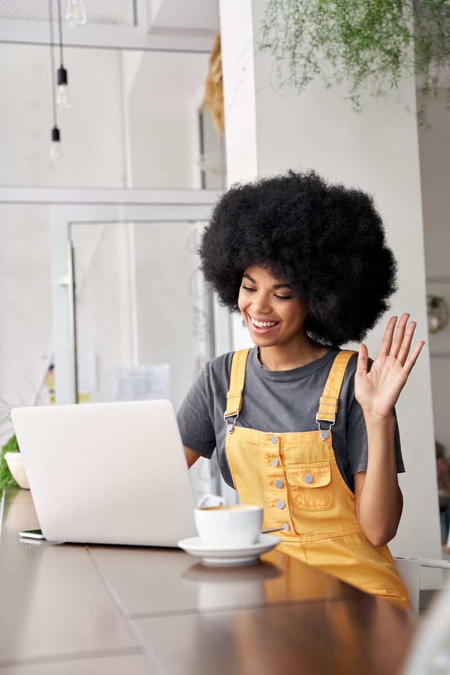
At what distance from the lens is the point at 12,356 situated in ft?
13.9

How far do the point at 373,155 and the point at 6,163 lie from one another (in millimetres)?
2500

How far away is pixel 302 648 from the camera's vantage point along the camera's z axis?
0.62m

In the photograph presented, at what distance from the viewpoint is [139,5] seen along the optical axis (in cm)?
378

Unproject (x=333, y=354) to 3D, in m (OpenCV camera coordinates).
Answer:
(0.26, 0.04, 1.60)

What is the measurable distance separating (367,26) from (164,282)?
2.05 m

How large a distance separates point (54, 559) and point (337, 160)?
169 cm

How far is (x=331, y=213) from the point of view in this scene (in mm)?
1583

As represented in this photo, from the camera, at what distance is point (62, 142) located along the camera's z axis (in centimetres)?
407

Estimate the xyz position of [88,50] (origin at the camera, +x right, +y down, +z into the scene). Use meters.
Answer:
(-0.83, -1.73, 3.98)

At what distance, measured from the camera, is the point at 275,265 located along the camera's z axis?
1585 mm

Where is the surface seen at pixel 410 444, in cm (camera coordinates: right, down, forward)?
(64, 37, 228)

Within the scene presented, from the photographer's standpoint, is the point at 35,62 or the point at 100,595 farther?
the point at 35,62

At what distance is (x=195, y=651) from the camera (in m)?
0.63

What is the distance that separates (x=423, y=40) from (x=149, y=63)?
2103 mm

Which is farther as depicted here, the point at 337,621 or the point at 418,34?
the point at 418,34

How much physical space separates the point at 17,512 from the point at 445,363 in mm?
3568

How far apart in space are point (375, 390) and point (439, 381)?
10.9 feet

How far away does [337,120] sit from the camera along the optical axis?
7.43ft

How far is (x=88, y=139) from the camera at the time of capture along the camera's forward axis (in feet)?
13.4

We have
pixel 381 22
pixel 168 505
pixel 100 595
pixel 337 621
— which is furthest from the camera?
pixel 381 22

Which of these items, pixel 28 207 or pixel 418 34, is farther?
pixel 28 207

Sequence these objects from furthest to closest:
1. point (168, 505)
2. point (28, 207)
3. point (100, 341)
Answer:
point (28, 207) > point (100, 341) > point (168, 505)
